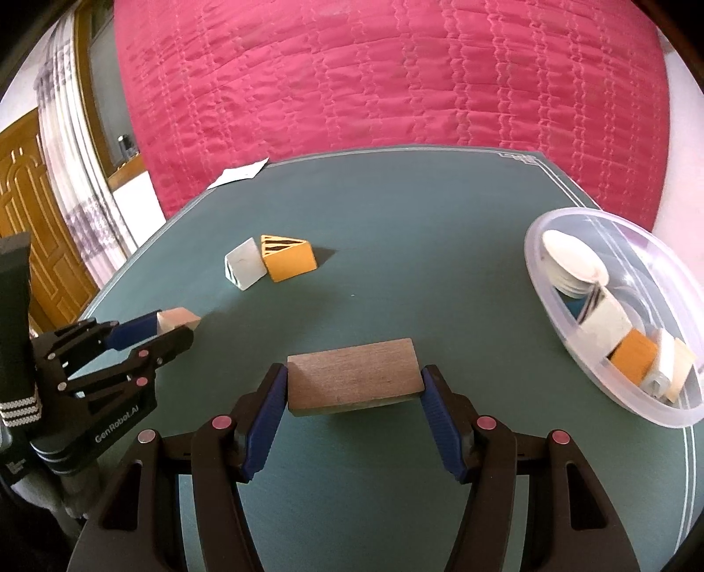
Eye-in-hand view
* **distance camera to the point at 356,354 (mm):** 122
* **the point at 428,309 depth from viewpoint (mm):** 184
* **depth order the point at 381,239 vs the point at 182,337 - farther:** point at 381,239
